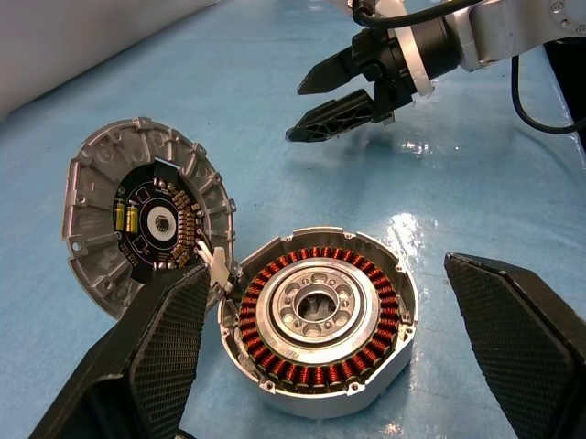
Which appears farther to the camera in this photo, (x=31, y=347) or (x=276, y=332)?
(x=31, y=347)

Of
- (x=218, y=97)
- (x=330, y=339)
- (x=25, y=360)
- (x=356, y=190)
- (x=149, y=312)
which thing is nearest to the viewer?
(x=149, y=312)

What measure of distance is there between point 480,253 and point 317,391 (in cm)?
13.6

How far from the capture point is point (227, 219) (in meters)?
0.195

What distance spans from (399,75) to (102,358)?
248 mm

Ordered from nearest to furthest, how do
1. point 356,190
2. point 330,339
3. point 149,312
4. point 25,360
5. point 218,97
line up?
point 149,312, point 330,339, point 25,360, point 356,190, point 218,97

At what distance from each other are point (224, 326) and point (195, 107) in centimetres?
33.6

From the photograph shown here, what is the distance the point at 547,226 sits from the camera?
0.226 meters

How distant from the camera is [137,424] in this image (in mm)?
64

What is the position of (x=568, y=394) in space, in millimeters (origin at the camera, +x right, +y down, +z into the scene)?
(46, 28, 61)

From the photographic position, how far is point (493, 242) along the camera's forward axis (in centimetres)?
22.5

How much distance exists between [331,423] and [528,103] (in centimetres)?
32.6

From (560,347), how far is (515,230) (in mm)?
192

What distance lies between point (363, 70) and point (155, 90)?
0.345 metres

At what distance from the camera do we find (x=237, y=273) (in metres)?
0.189

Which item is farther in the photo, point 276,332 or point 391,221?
point 391,221

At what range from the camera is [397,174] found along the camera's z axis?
11.28 inches

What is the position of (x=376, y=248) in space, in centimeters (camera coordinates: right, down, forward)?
(4.2, 1.0, 19.0)

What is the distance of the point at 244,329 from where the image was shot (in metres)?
0.175

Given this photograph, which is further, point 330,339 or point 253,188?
point 253,188

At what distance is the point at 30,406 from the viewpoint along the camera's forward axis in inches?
7.57

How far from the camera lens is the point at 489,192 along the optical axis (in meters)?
0.256

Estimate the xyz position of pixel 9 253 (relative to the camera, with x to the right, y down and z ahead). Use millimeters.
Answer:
(-228, 19, 282)
